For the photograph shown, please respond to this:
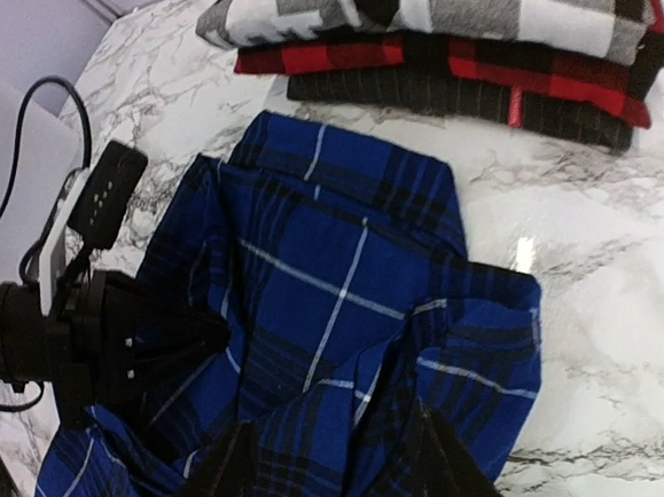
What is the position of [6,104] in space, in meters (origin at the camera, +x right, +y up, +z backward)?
(-0.329, 0.144, -0.285)

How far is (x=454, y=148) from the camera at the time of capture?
22.2 cm

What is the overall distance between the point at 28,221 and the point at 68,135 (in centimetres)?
11.1

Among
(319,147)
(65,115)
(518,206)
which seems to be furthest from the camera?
(65,115)

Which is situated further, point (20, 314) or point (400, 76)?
point (400, 76)

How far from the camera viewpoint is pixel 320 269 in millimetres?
214

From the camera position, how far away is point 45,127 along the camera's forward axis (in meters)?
0.34

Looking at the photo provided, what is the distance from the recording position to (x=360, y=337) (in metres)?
0.20

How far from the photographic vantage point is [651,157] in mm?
168

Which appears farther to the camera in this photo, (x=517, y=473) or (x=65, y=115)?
(x=65, y=115)

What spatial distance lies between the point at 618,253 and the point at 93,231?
26.1cm

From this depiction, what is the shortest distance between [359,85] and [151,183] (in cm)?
21.4

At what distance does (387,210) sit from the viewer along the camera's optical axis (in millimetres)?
209

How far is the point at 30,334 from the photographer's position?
6.32 inches

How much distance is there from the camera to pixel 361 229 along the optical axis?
210 millimetres

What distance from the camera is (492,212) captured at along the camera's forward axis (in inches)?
7.93

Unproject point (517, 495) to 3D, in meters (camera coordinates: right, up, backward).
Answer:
(0.091, -0.120, -0.152)

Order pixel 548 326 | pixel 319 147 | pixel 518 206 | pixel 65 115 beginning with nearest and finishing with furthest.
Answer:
pixel 548 326
pixel 518 206
pixel 319 147
pixel 65 115

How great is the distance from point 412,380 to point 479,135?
0.14 meters

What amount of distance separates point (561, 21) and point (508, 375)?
14.8 cm

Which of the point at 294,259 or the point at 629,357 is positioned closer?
the point at 629,357

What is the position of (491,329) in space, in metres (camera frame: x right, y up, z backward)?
(0.071, -0.036, -0.165)

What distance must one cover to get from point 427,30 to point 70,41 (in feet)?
2.28
